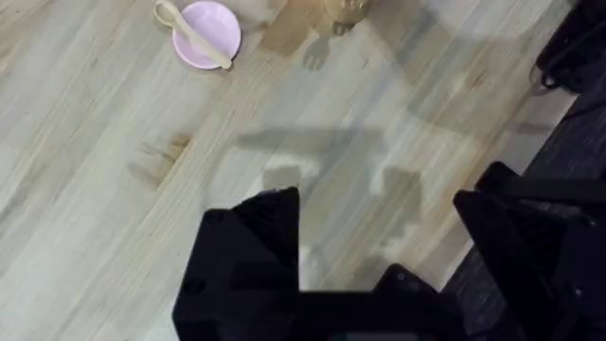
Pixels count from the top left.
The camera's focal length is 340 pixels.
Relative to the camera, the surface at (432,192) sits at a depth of 17 inches.
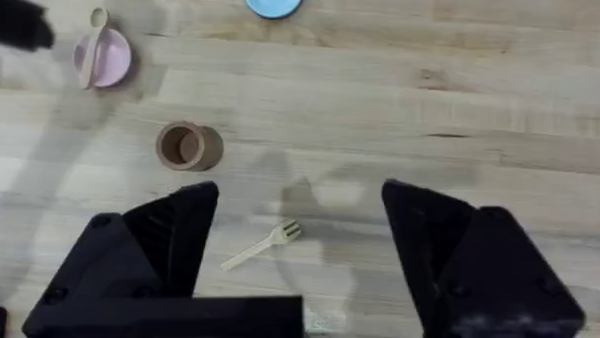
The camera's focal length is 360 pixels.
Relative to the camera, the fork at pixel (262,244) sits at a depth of 18 inches.
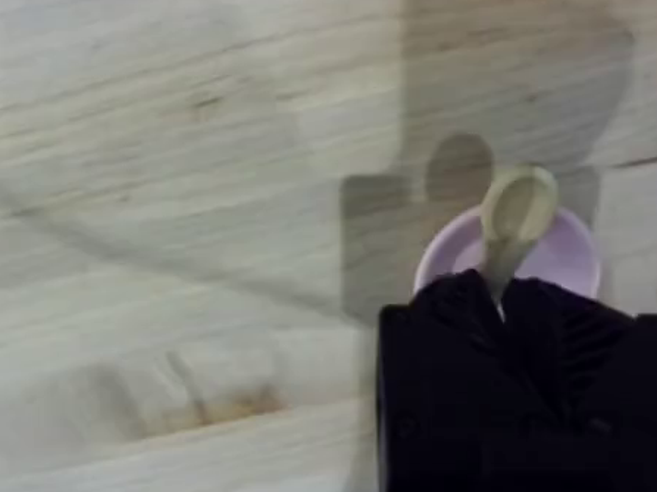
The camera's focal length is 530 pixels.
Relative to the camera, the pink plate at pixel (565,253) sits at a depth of 9 inches.
